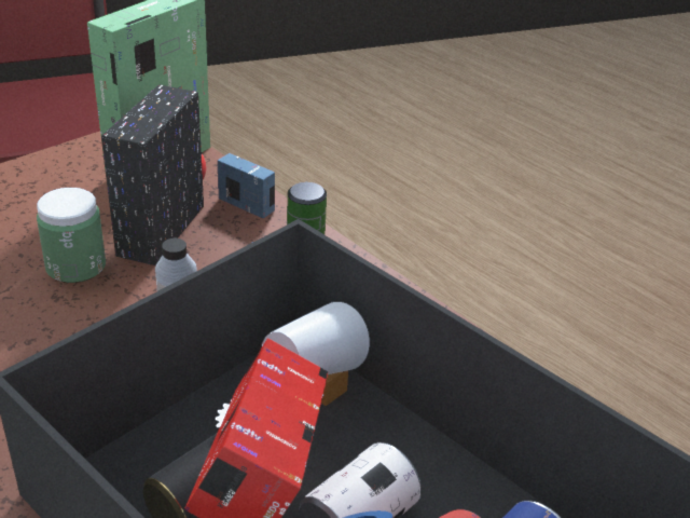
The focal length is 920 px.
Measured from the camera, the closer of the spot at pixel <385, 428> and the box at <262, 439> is the box at <262, 439>.
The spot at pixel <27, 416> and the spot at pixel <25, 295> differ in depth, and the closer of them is the spot at pixel <27, 416>.
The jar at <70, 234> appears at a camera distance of 1.203 metres.
